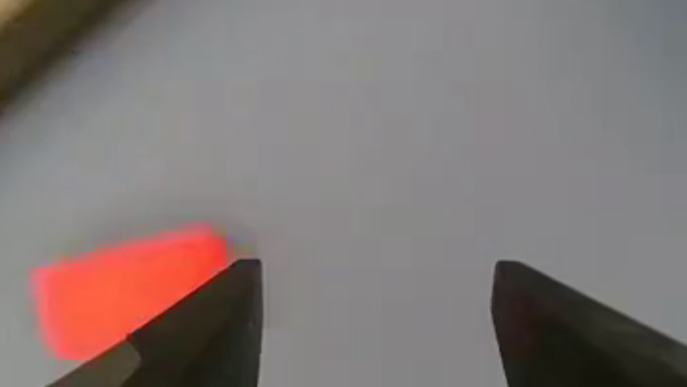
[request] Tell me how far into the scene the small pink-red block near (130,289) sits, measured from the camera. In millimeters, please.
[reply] 196 millimeters
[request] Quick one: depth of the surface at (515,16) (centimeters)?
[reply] 22 centimeters
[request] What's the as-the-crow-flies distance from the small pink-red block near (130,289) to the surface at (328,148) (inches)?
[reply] 3 inches
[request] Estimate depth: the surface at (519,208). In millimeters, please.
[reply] 214 millimeters
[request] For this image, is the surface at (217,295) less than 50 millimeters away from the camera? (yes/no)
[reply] No
